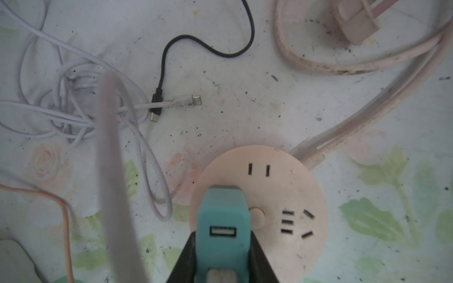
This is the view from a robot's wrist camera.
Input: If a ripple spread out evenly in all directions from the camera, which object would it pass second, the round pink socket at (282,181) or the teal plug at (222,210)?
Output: the round pink socket
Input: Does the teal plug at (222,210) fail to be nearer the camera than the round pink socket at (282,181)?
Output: no
